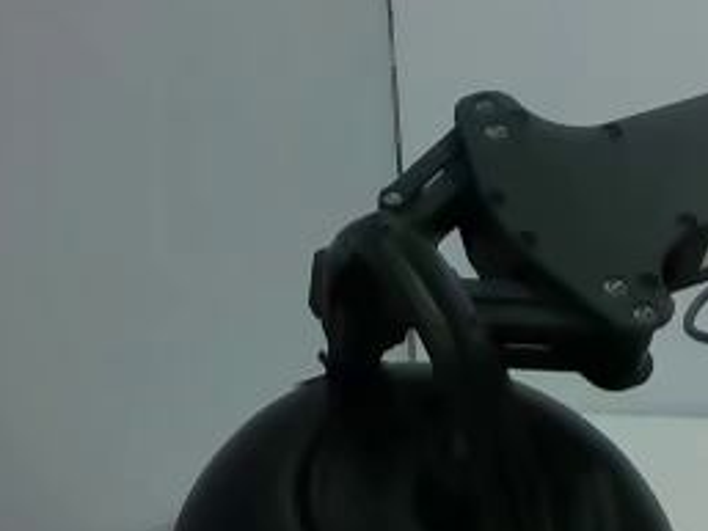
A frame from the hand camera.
What depth would a depth sensor at the camera report for the spot at pixel (268, 317)? Answer: ~84.4 cm
From this vantage point, how far off is the spot at pixel (340, 116)? Answer: ~90.4 cm
What distance separates the spot at pixel (447, 438) from the camera? Answer: ~36.8 cm
Give me the range from the camera to the spot at pixel (376, 48). Answer: ~93.5 cm
Depth reading at the spot at pixel (257, 235)? Answer: ~83.6 cm
closer one? the spot at pixel (367, 334) / the spot at pixel (681, 20) Answer: the spot at pixel (367, 334)
